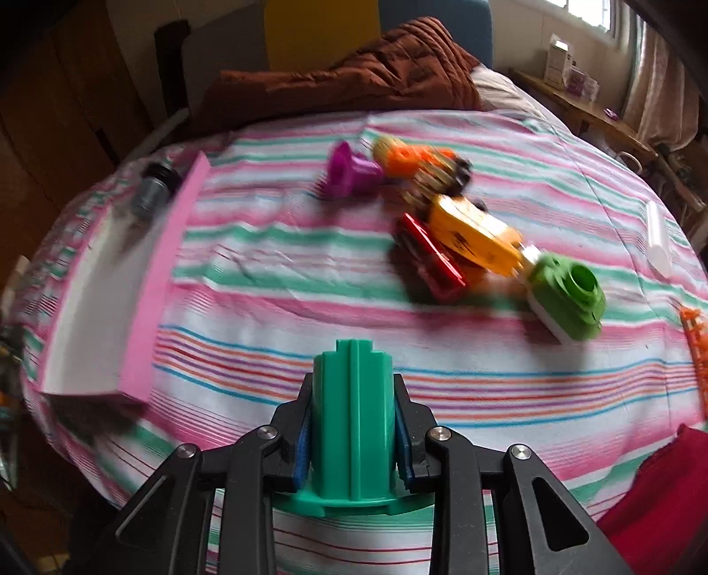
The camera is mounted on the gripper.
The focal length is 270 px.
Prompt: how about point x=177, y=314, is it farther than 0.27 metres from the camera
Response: No.

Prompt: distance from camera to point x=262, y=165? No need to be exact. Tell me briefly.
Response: Estimated at 0.27 metres.

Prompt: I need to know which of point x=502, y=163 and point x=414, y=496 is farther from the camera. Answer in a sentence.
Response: Point x=502, y=163 is further away.

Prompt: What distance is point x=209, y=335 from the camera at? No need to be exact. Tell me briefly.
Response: 0.17 metres.

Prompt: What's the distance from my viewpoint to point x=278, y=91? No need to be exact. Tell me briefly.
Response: Estimated at 0.29 metres.

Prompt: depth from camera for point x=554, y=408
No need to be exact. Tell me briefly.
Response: 0.12 metres, roughly.

